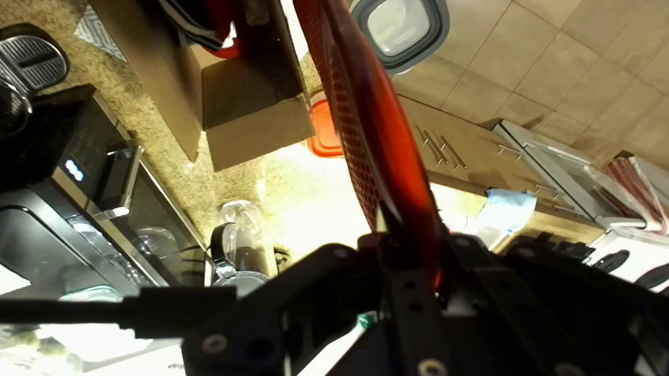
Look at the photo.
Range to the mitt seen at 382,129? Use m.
roughly 0.140 metres
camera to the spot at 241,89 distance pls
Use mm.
roughly 673 millimetres
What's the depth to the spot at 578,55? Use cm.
roughly 197.7 centimetres
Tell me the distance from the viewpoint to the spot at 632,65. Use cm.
roughly 211.1 centimetres
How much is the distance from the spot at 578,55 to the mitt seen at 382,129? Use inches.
roughly 90.8 inches
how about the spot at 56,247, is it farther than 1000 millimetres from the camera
no
